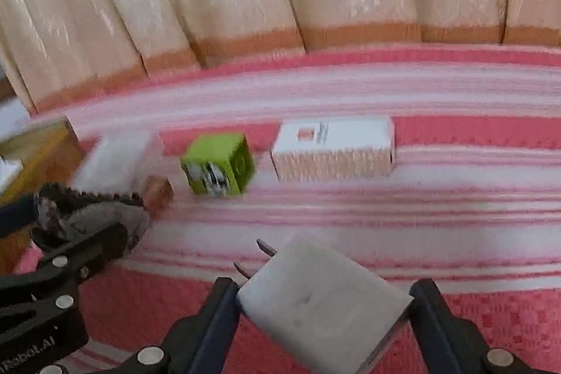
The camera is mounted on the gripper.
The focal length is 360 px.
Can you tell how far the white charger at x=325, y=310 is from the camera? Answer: About 4.2 inches.
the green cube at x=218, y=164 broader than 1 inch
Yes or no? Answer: Yes.
